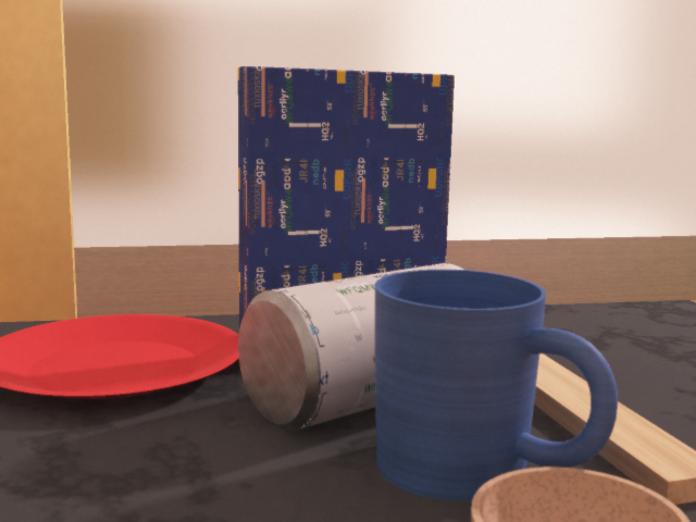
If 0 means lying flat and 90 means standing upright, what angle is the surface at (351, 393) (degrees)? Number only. 71
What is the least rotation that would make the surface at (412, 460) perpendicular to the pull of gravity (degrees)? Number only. 87
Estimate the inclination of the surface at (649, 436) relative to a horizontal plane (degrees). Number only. 0
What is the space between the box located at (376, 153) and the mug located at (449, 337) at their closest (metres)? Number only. 0.116
